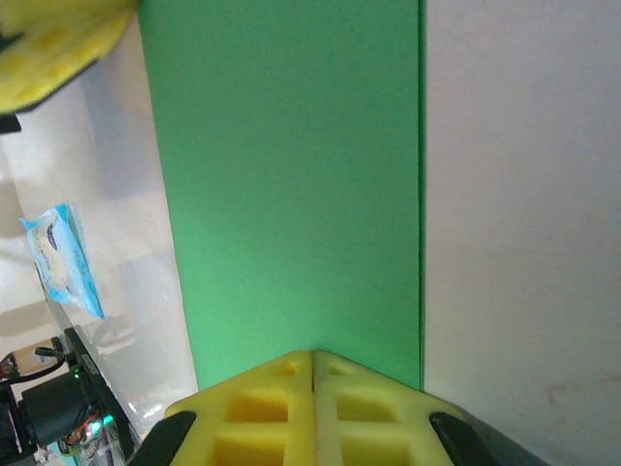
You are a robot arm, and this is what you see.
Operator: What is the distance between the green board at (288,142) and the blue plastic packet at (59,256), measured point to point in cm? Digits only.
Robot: 31.2
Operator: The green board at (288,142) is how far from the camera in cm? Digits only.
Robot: 8.1
